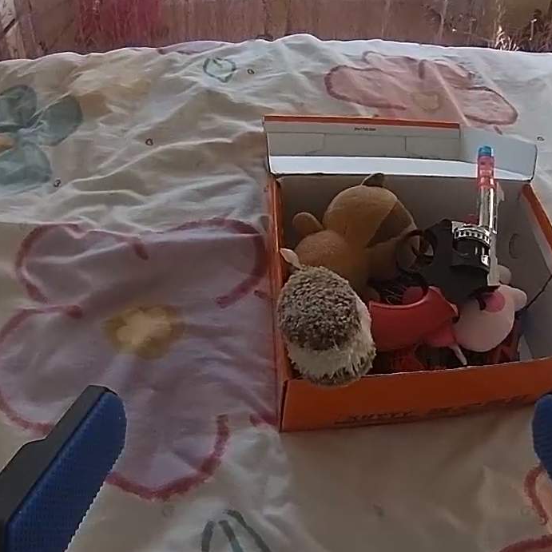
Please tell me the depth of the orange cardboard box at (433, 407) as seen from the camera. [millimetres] Approx. 314 mm.
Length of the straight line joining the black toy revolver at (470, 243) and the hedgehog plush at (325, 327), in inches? Approx. 5 in.
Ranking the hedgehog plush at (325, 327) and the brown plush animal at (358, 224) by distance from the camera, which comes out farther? The brown plush animal.
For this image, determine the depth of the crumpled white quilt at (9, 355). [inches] Approx. 12 in.
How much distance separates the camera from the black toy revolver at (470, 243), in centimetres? Approx. 33 cm.
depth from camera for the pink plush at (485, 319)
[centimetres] Approx. 32 cm.
